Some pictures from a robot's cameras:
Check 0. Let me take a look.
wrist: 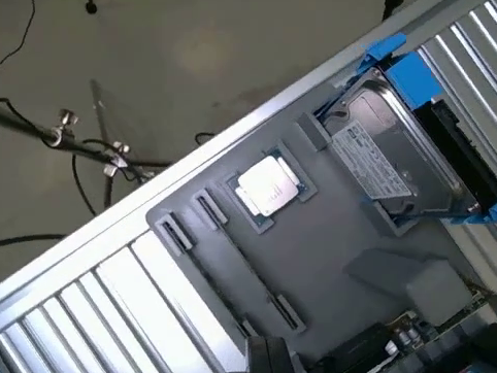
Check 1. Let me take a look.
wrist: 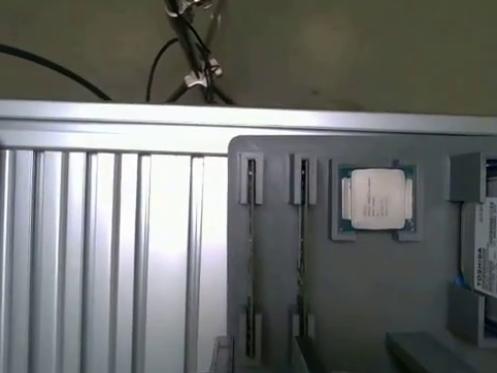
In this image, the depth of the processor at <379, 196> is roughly 285 mm.
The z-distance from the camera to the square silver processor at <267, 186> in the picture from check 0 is 349 mm.
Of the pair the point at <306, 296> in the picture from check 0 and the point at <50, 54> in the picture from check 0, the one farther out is the point at <50, 54> in the picture from check 0.
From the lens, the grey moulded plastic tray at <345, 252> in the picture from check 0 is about 362 mm away.
